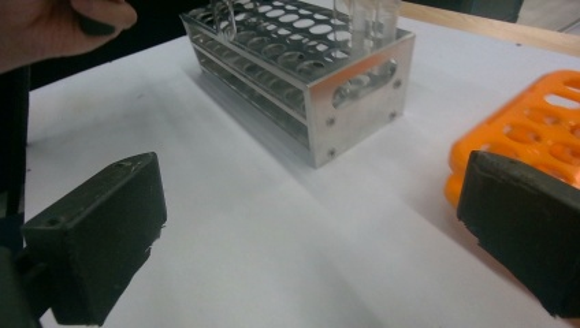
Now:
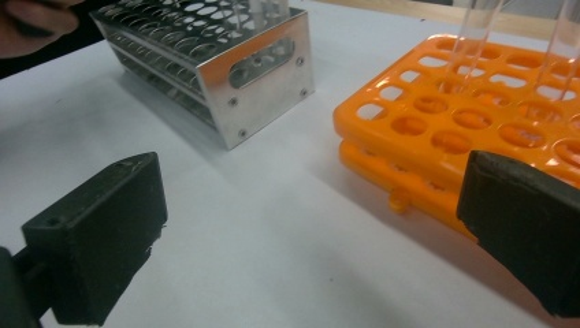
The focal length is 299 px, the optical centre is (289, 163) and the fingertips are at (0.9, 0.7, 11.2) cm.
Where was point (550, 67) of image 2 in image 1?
out of view
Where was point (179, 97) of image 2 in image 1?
[264, 106]
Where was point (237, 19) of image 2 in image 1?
[337, 36]
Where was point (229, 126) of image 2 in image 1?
[321, 145]
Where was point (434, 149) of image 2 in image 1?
out of view
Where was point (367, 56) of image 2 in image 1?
[457, 81]
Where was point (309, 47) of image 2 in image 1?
[409, 70]
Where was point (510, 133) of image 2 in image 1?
out of view
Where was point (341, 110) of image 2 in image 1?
[461, 144]
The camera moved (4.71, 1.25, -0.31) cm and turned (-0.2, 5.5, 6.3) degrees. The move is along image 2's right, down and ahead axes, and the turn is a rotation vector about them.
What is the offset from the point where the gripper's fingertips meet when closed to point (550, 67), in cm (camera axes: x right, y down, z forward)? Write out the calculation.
In image 1: out of view, so can't triangulate
Depth: about 16.8 cm
Right of the camera: about 14.9 cm
Down from the camera: about -5.5 cm
Offset = (right, down, depth) - fingertips = (14.9, -5.5, 16.8) - (0.9, 0.7, 11.2) = (14.0, -6.2, 5.6) cm
Would the fingertips close on that exact spot? no
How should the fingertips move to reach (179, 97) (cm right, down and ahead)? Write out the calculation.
In image 1: (264, 106)
Lens distortion: small
Corrected for the turn = (264, 106) rotated by (0.2, -5.5, -6.3) degrees = (229, 109)
Disparity in x = 229 - 179 = 50 px
Pixels from centre = 229 - 289 = -60 px
Depth = (focal length * move right - pixels from centre * move ahead) / disparity = (299 * 4.71 - (-60) * (-0.31)) / 50 = (1408.29 - 18.6) / 50 = 1389.69 / 50 = 27.8 cm
Right of the camera = (x - centre x) * depth / focal length = (179 - 289) * 27.8 / 299 = -10.2 cm
Down from the camera = (y - centre y) * depth / focal length = (97 - 163) * 27.8 / 299 = -6.1 cm
Offset = (right, down, depth) - fingertips = (-10.2, -6.1, 27.8) - (0.9, 0.7, 11.2) = (-11.1, -6.8, 16.6) cm
Would the fingertips close on that exact spot? no
